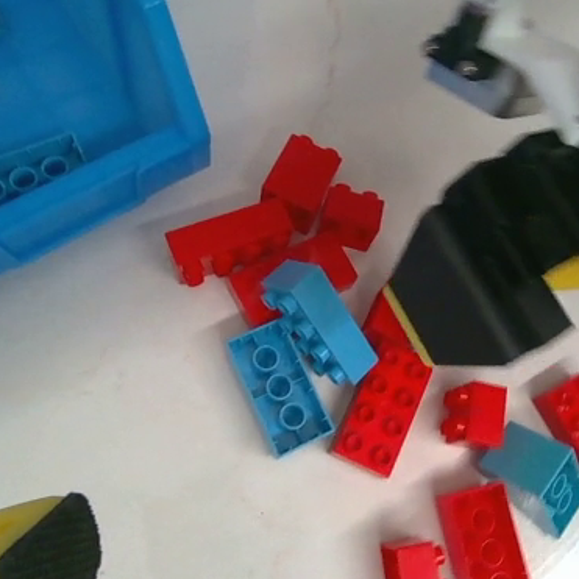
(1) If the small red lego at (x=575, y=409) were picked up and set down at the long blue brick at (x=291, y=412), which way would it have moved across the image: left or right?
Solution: Left
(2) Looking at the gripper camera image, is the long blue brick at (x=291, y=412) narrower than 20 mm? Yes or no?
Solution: No
